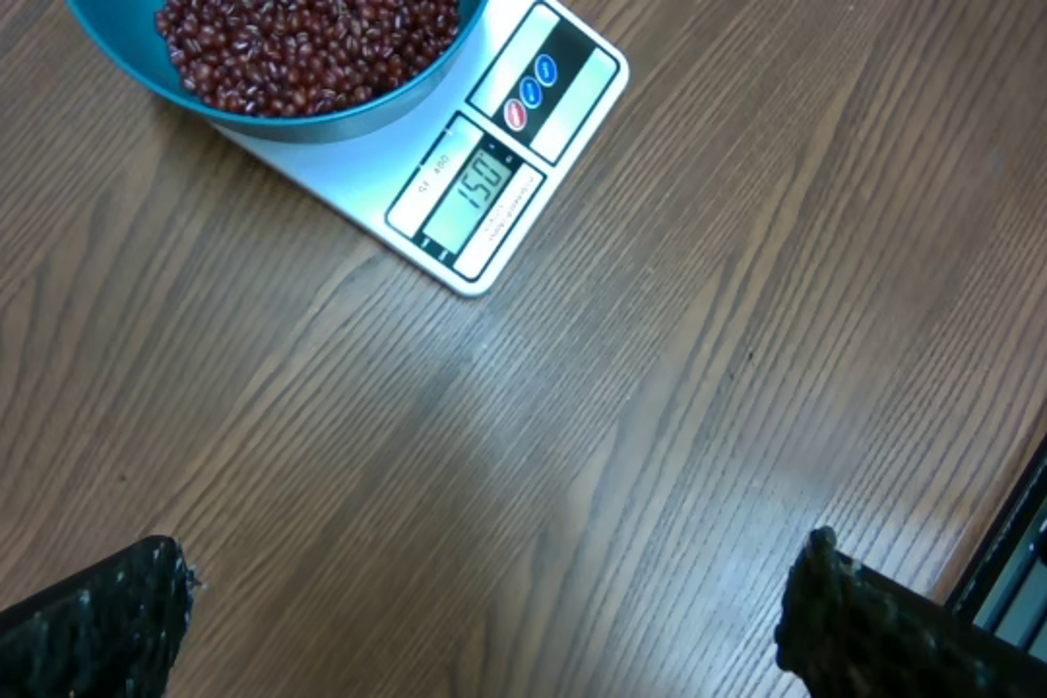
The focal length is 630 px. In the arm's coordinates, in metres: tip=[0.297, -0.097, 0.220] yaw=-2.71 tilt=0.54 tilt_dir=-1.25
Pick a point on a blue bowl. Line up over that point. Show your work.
Blue bowl: at (363, 119)
Spot straight below the gripper: (462, 452)
Gap right in the image: about -0.044 m
Gap up in the image: about 0.138 m
Image right, in the arm's axes = (cos(yaw), sin(yaw)) = (cos(-2.71), sin(-2.71)) = (-0.908, -0.418)
Image up, in the arm's axes = (-sin(yaw), cos(yaw)) = (0.418, -0.908)
Move = gap right * image right + gap up * image up = -0.044 * (-0.908, -0.418) + 0.138 * (0.418, -0.908) = (0.098, -0.107) m
Goal = tip + move = (0.297, -0.097) + (0.098, -0.107) = (0.395, -0.204) m
Distance to move = sqrt(0.098^2 + (-0.107)^2) = 0.145 m
Lined up before moving (within 0.02 m)? 0.145 >= 0.02, so no
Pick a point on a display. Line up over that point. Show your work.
Display: at (479, 185)
Spot straight below the gripper: (462, 452)
Gap right in the image: about 0.005 m
Gap up in the image: about 0.133 m
Image right, in the arm's axes = (cos(yaw), sin(yaw)) = (cos(-2.71), sin(-2.71)) = (-0.908, -0.418)
Image up, in the arm's axes = (-sin(yaw), cos(yaw)) = (0.418, -0.908)
Move = gap right * image right + gap up * image up = 0.005 * (-0.908, -0.418) + 0.133 * (0.418, -0.908) = (0.051, -0.123) m
Goal = tip + move = (0.297, -0.097) + (0.051, -0.123) = (0.348, -0.220) m
Distance to move = sqrt(0.051^2 + (-0.123)^2) = 0.133 m
Lined up before moving (within 0.02 m)? 0.133 >= 0.02, so no
